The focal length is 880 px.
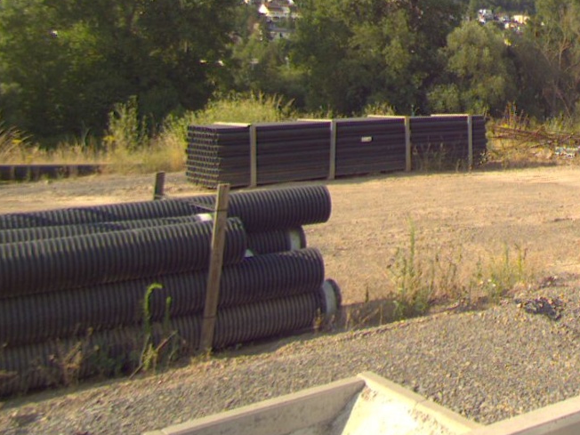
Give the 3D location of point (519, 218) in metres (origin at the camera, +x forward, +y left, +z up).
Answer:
(10.92, -2.85, -0.06)

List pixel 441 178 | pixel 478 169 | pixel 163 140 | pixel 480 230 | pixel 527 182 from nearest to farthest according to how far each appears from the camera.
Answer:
1. pixel 480 230
2. pixel 527 182
3. pixel 441 178
4. pixel 478 169
5. pixel 163 140

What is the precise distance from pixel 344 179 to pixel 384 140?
130 cm

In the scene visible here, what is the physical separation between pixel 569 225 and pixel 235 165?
6.67 metres

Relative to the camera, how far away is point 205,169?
1558 cm

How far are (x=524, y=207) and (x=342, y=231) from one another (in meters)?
2.94

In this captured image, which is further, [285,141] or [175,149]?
[175,149]

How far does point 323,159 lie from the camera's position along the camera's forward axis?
1608cm

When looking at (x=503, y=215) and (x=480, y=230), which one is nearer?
(x=480, y=230)

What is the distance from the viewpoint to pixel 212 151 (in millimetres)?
15245

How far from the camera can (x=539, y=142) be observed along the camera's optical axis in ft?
68.0

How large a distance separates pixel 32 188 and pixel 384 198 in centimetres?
609

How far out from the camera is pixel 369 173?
16.7 meters

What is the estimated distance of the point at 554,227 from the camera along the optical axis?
10.2 m

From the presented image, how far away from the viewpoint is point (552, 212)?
11225 millimetres

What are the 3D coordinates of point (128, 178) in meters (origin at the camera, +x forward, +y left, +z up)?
(16.37, 2.70, 0.70)

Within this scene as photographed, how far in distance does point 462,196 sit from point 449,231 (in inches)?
122

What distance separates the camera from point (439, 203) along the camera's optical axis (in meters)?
12.4

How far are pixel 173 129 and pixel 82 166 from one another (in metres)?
2.23

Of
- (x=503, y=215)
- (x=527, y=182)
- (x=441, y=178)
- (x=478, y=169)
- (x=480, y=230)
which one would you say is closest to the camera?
(x=480, y=230)

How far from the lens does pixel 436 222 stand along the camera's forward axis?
10.5 metres

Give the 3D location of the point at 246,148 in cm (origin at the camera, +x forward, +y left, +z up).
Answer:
(1537, 69, 113)

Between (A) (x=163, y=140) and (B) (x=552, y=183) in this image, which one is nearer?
(B) (x=552, y=183)
